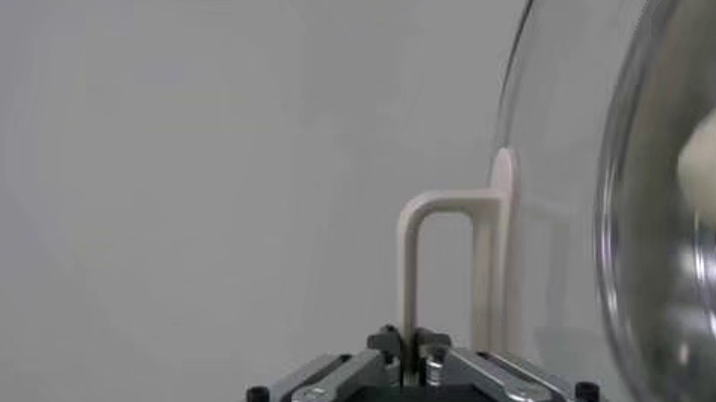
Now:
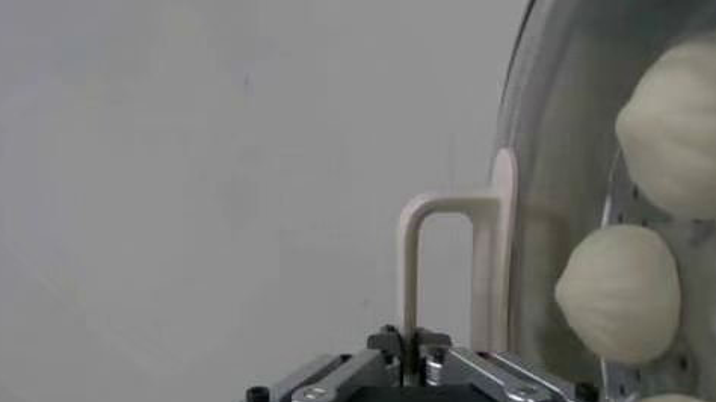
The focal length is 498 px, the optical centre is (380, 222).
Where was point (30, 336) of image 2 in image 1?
[104, 209]
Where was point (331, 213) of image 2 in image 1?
[412, 116]
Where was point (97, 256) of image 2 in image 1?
[177, 136]
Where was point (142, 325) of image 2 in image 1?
[215, 209]
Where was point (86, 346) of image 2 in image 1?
[158, 225]
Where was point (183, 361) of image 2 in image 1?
[251, 248]
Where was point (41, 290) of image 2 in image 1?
[119, 165]
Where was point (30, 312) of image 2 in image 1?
[107, 185]
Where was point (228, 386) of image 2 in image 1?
[292, 276]
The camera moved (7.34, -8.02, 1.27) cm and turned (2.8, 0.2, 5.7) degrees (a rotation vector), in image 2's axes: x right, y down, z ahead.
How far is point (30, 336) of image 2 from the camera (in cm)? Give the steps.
In image 1: (104, 209)
Lens distortion: small
Without the rotation = (104, 209) rotated by (-2.8, -0.2, -5.7) degrees = (103, 261)
Parallax in y = 261 - 336 = -75 px
Pixels from centre = 261 - 222 = 39 px
Depth = (focal length * move down - pixels from centre * move ahead) / parallax = (498 * (-8.02) - 39 * 1.27) / (-75) = (-3993.96 - 49.53) / (-75) = -4043.49 / (-75) = 53.9 cm
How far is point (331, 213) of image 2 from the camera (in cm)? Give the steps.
In image 1: (412, 116)
Lens distortion: small
Without the rotation = (412, 116) rotated by (-2.8, -0.2, -5.7) degrees = (401, 139)
Parallax in y = 139 - 213 = -74 px
Pixels from centre = 139 - 222 = -83 px
Depth = (focal length * move down - pixels from centre * move ahead) / parallax = (498 * (-8.02) - (-83) * 1.27) / (-74) = (-3993.96 - (-105.41)) / (-74) = -3888.55 / (-74) = 52.5 cm
